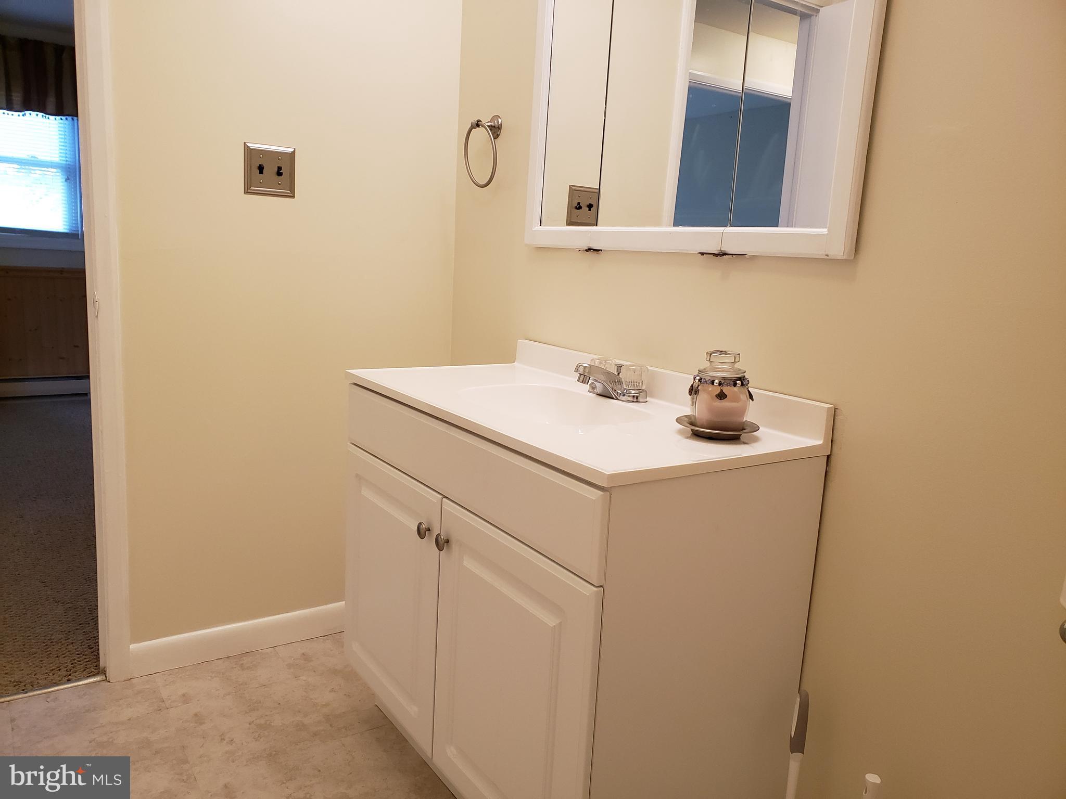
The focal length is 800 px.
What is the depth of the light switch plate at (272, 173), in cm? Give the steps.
Edge pixels: (269, 145), (269, 195)
True size ≈ 12.6 cm
Apparent size = 195 - 145 = 50 px
Distance from the camera = focal length * true size / apparent size = 800 * 12.6 / 50 = 201.6 cm
